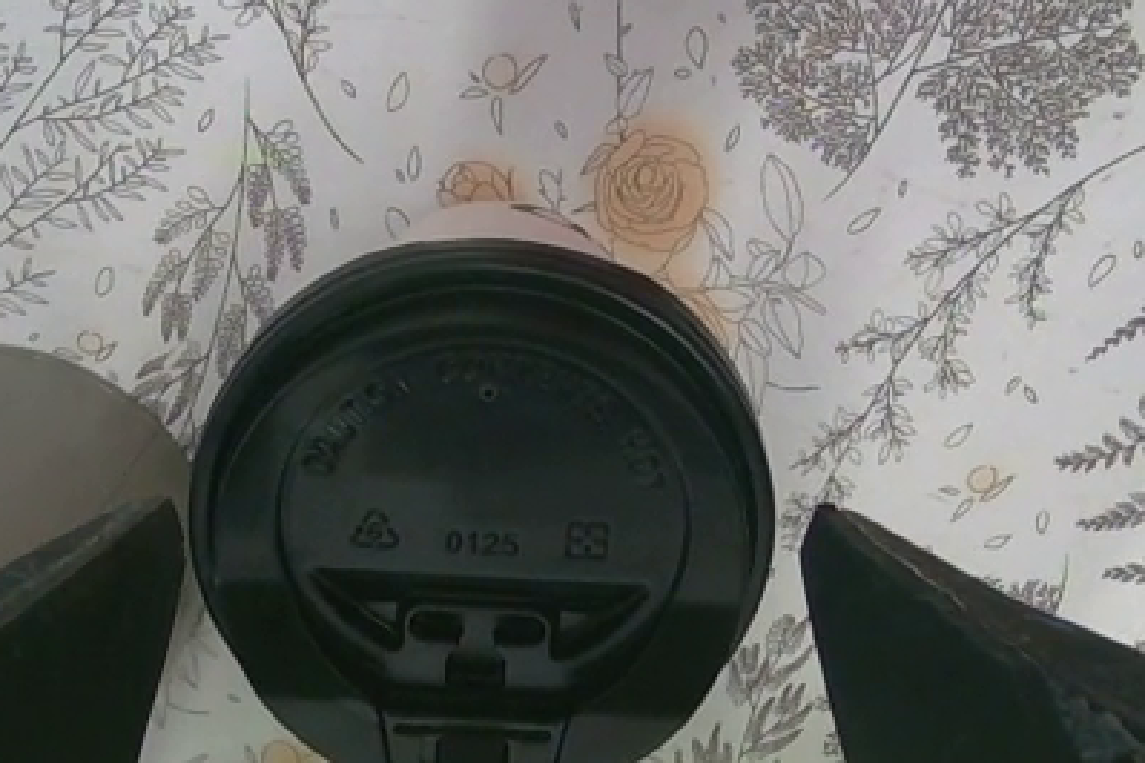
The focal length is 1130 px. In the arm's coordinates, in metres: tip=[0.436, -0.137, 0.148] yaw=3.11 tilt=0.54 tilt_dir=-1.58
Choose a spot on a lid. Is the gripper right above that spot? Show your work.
Lid: pixel (483, 497)
Spot straight below the gripper: (494, 493)
Error right in the picture ≈ -0.002 m
Error up in the picture ≈ -0.001 m
Picture right, in the arm's axes = (cos(yaw), sin(yaw)) = (cos(3.11), sin(3.11)) = (-1.000, 0.032)
Picture up, in the arm's axes = (-sin(yaw), cos(yaw)) = (-0.032, -1.000)
Move = error right * picture right + error up * picture up = -0.002 * (-1.000, 0.032) + (-0.001) * (-0.032, -1.000) = (0.002, 0.001) m
Goal = tip + move = (0.436, -0.137) + (0.002, 0.001) = (0.438, -0.136) m
Distance to move = sqrt(0.002^2 + 0.001^2) = 0.002 m
Lined up (within 0.02 m)? 0.002 < 0.02, so yes
